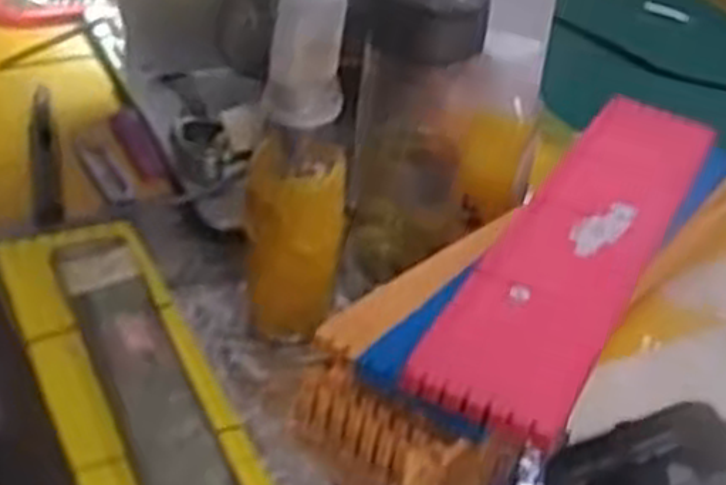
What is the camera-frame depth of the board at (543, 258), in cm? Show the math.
Edges: (639, 101), (472, 419)
Physical span across the line of sight ≈ 21.7 cm
Apparent span = √((639 - 472)² + (419 - 101)²) = 359 px
Focal length ≈ 1060 px
Depth = focal length · physical span / apparent span = 1060 · 21.7 / 359 = 64.1 cm
